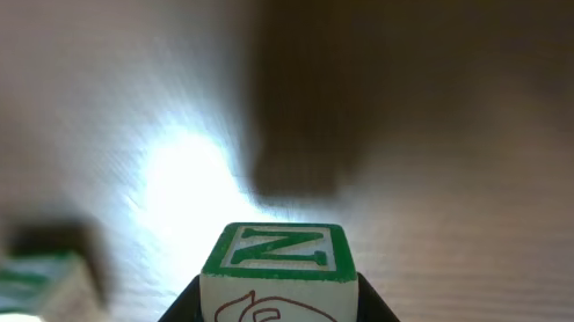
Give me the depth of the surface at <419, 111>. In centimeters, please. Number only.

11

What's the distance to the surface at <416, 248> from the camera position in centimeters? Number only.

13

Tell me how far into the scene the surface at <324, 244> sits, measured from the camera. In centimeters, please. Number only.

9

Which of the surface at <239, 99> or the surface at <230, 300> is the shorter distance from the camera?

surface at <230, 300>

Camera-to-surface at <2, 34> range in centimeters? Number only.

10

Determine the distance from the surface at <2, 34> to the surface at <230, 300>. In centimeters, please. Number only.

10

Find the depth of the surface at <280, 129>. In centimeters, please. Number only.

11

Calculate the distance from the surface at <416, 248> to the surface at <324, 244>. In centimeters, please. Number only.

6

